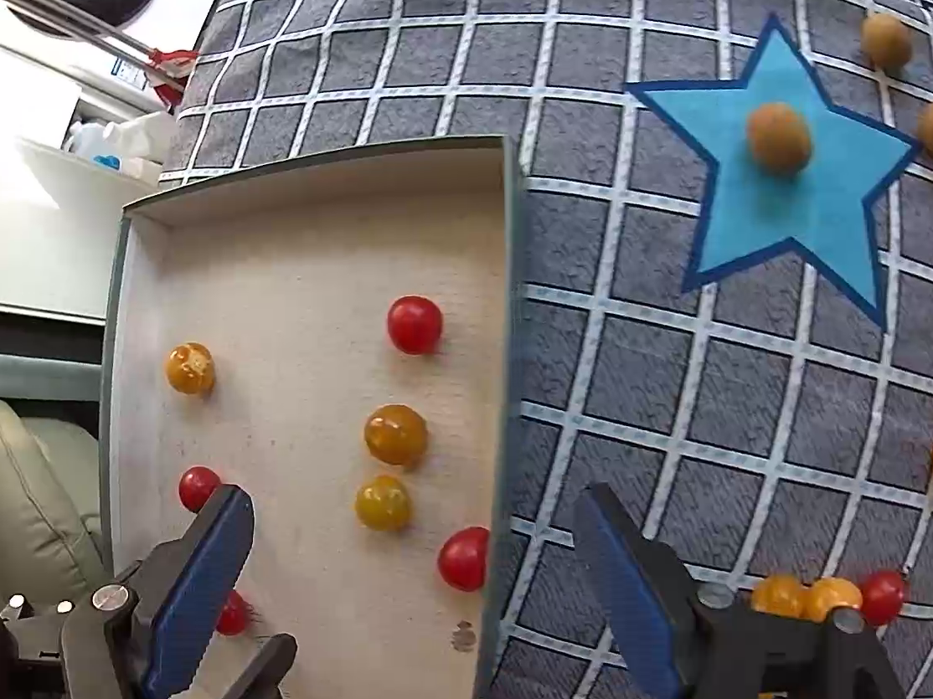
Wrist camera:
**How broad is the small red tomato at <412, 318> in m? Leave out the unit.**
0.020

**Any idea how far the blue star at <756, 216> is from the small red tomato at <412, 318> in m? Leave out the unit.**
0.137

